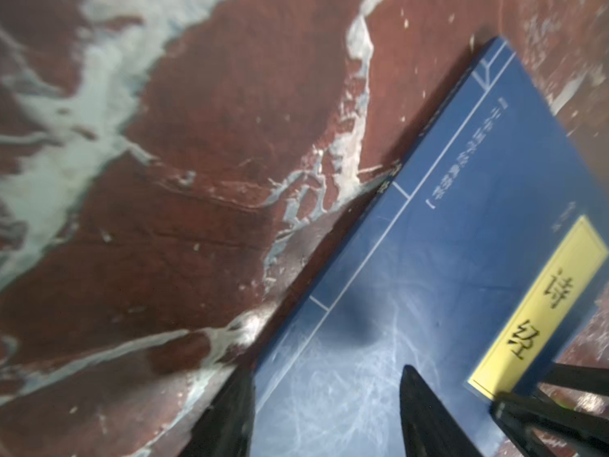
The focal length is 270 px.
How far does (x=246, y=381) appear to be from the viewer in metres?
0.089

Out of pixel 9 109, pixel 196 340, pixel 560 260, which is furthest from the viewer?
pixel 560 260

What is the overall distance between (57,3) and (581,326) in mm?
233

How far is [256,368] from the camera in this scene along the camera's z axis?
103mm

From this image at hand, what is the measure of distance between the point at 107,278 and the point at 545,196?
0.168 meters

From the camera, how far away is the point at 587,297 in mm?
130

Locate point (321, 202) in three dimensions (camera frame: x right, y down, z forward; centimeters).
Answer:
(0.7, -0.9, 9.9)

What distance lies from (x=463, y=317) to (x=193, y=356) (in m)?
0.110

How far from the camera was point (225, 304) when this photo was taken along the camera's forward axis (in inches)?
3.85

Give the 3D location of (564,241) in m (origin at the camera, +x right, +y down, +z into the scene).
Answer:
(0.123, 0.006, 0.119)

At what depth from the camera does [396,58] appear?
0.303ft

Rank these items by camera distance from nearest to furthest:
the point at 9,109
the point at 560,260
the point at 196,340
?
the point at 9,109 < the point at 196,340 < the point at 560,260

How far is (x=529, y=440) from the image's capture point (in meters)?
0.117

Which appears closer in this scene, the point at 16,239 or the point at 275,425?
the point at 16,239

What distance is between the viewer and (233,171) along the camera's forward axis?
0.086 m

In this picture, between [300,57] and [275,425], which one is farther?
[275,425]

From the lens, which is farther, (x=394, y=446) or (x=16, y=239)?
(x=394, y=446)

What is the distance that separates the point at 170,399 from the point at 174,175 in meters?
0.074

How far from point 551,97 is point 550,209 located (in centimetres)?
5.3

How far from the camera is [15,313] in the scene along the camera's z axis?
0.261ft

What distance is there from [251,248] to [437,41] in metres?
0.098

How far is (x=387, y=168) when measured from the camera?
0.340 feet

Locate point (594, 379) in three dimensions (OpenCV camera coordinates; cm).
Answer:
(14.3, 7.0, 12.4)
